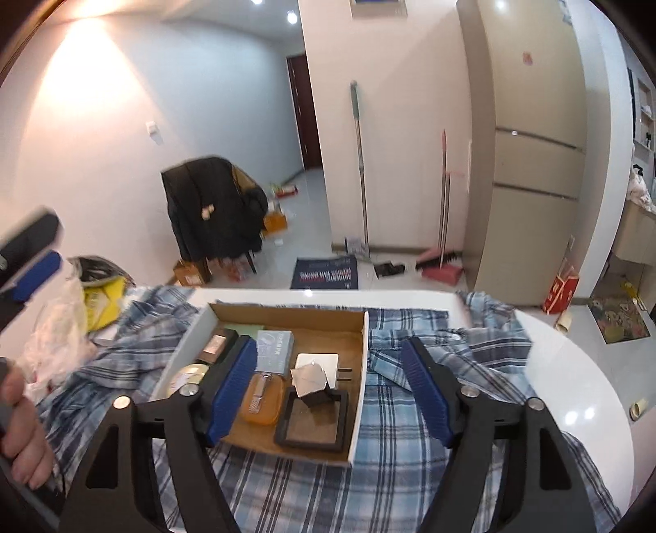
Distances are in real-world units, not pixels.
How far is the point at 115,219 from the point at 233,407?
1878mm

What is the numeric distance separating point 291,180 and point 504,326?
156.25 inches

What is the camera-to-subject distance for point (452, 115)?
42.96 inches

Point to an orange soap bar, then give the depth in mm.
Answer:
(263, 399), 245 mm

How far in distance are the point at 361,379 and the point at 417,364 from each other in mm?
166

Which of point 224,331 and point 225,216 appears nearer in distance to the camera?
point 224,331

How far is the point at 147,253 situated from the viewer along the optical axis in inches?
61.55

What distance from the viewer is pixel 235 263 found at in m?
1.777

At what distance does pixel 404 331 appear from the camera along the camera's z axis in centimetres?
31.2

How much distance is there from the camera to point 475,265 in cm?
118.5

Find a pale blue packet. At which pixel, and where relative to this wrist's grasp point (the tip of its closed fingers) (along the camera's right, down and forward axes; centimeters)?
[276,349], offset (-6.3, 5.7, 16.9)

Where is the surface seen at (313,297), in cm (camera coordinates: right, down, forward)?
(-2.2, 3.9, 40.8)

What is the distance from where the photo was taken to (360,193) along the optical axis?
5.116 ft

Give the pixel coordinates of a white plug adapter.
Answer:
[317, 362]

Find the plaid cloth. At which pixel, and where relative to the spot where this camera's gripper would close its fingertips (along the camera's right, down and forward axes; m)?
[409, 472], offset (0.079, 0.156, 0.049)

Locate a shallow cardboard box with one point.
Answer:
(361, 369)

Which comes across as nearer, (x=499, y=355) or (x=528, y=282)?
(x=499, y=355)

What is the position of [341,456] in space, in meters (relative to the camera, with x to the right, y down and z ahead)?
(0.014, 0.177, 0.197)

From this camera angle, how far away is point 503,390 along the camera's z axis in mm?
189

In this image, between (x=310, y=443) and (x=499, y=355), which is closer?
(x=310, y=443)

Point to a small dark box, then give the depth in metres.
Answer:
(216, 344), 0.305 metres

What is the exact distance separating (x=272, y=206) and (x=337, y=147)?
1.052 meters

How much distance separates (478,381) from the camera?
209mm
